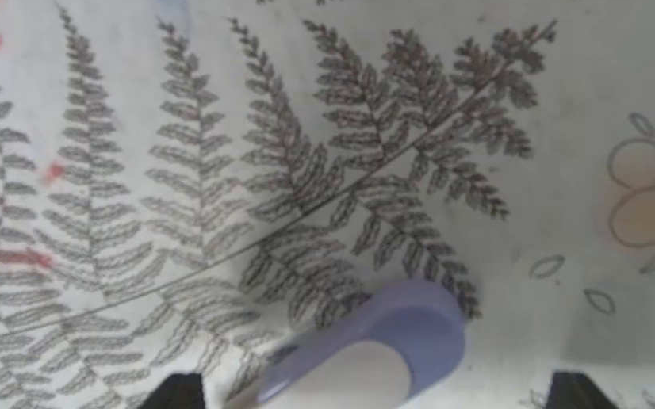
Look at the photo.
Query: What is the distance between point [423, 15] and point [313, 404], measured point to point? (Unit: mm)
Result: 73 mm
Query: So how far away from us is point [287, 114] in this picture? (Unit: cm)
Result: 9.5 cm
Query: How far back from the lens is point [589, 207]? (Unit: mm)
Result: 94 mm
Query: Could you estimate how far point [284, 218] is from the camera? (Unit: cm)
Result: 10.5 cm
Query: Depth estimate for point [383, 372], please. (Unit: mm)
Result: 108 mm
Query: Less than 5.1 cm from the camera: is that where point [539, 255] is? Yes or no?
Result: no
